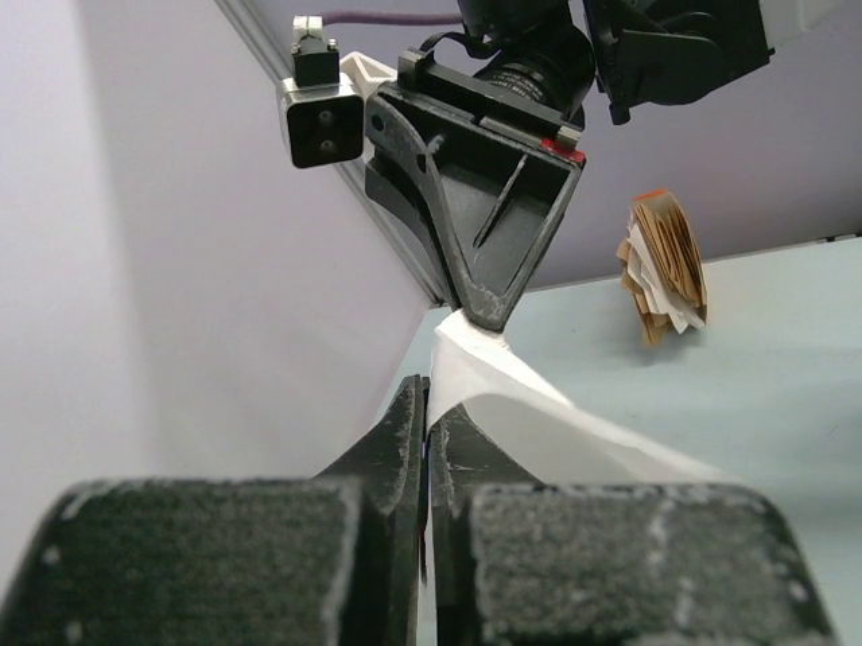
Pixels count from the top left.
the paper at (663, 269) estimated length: 17.8 centimetres
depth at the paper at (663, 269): 63.3 centimetres
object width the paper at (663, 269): 9.3 centimetres
